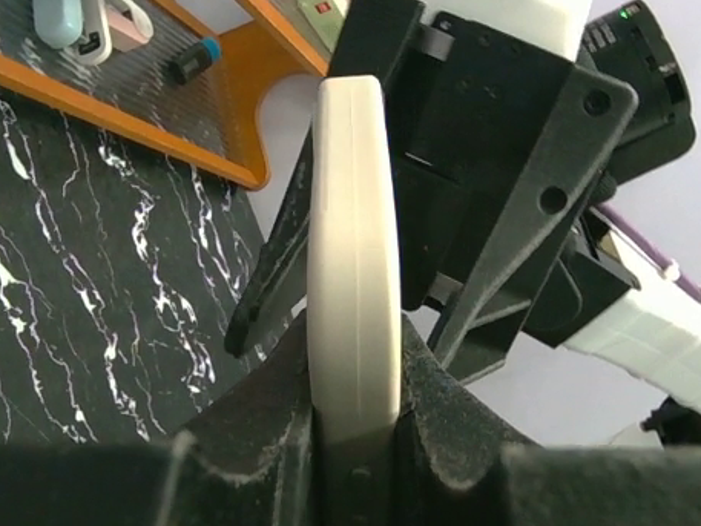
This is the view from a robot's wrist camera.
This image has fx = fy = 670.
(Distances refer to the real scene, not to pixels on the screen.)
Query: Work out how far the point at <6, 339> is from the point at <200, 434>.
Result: about 35.0 cm
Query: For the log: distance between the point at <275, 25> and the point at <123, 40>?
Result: about 13.4 cm
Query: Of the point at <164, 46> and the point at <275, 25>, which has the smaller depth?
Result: the point at <275, 25>
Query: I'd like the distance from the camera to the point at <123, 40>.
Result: about 53.8 cm
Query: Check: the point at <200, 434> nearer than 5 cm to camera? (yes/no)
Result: no
